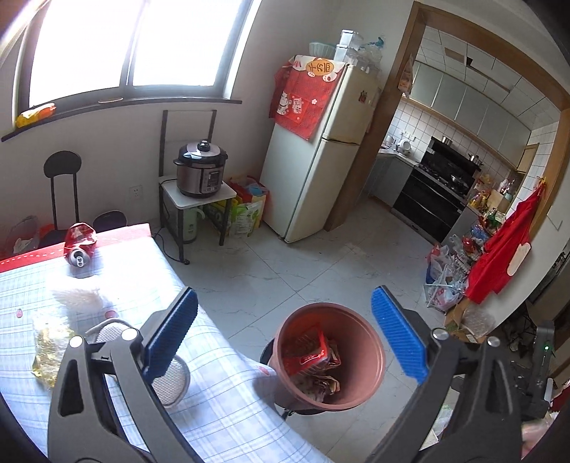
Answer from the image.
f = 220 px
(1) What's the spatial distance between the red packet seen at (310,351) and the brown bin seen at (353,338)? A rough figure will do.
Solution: 12 centimeters
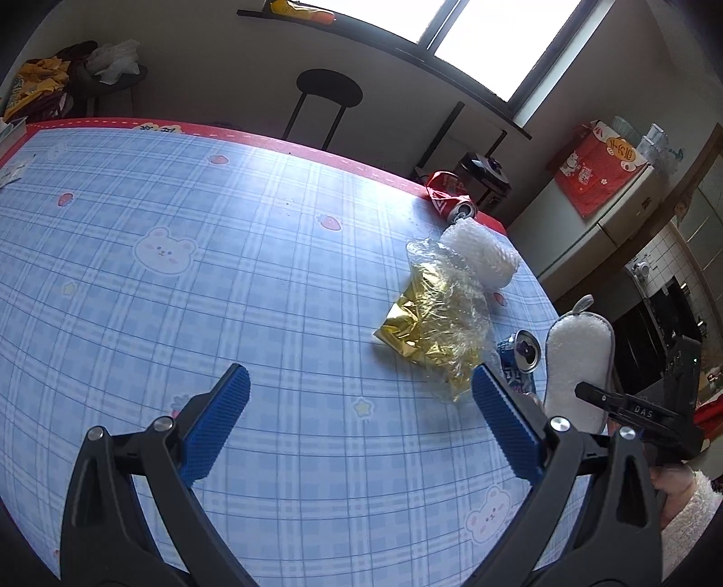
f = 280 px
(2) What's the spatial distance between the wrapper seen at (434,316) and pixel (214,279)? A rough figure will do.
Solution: 20 centimeters
